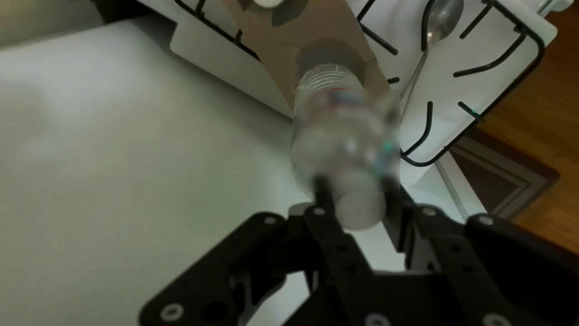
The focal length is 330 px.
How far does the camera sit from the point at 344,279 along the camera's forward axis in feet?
0.277

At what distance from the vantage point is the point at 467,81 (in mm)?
436

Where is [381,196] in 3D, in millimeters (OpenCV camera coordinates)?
(44, 16, 164)

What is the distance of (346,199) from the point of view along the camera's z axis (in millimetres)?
167

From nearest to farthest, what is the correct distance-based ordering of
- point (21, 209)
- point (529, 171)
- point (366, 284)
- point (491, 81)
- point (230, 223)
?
point (366, 284) < point (21, 209) < point (230, 223) < point (491, 81) < point (529, 171)

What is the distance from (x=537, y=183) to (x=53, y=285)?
1822 mm

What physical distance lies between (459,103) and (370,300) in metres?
0.430

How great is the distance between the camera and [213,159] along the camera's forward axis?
37.1cm

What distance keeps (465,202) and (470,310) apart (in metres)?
0.617

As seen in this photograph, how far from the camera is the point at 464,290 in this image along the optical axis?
0.079 m

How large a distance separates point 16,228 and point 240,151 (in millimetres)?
227

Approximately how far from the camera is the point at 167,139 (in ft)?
1.171

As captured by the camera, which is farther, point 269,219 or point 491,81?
point 491,81

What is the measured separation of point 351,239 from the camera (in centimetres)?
10.2

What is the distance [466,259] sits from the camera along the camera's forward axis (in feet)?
0.304

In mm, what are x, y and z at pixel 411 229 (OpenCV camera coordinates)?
(45, 25, 126)

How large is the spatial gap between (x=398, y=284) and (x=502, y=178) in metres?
1.709

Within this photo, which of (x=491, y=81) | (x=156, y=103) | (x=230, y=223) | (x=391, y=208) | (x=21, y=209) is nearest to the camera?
(x=391, y=208)

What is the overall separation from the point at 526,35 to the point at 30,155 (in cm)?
52.9

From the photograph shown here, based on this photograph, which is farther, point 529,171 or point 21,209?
point 529,171

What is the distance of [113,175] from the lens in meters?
0.291

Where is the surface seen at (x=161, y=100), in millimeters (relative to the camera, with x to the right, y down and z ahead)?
(-158, -77, 402)

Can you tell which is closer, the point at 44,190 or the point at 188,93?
the point at 44,190
